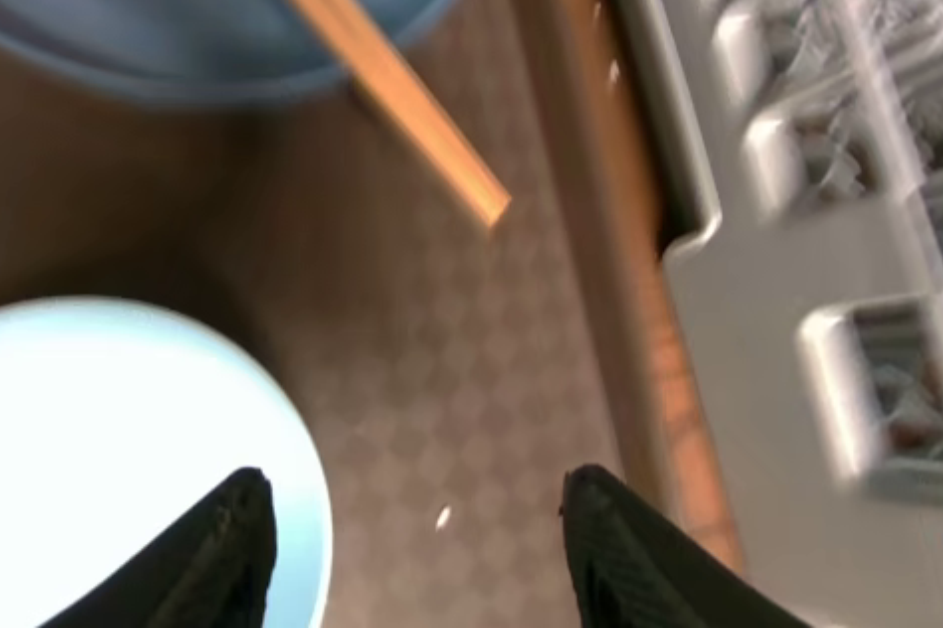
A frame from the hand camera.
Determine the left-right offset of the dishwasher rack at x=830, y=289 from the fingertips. right: 0.138 m
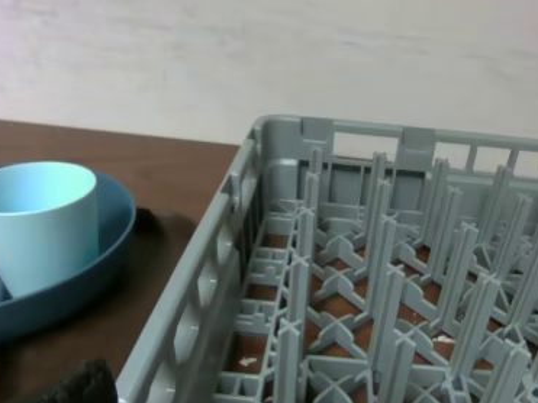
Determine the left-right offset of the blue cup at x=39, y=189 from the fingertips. left: 0.205 m
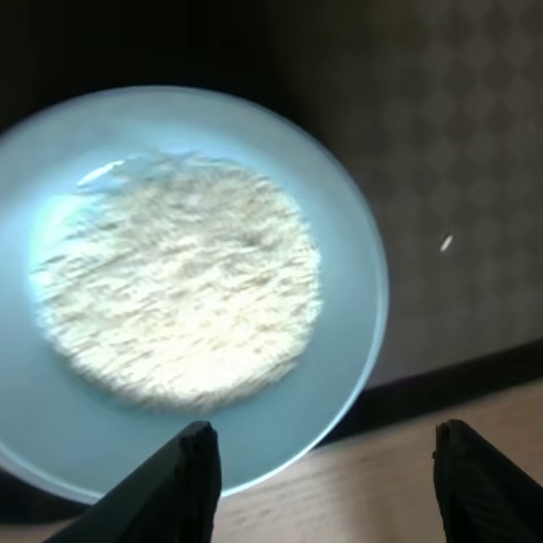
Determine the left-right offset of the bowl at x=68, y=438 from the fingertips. left: 0.075 m
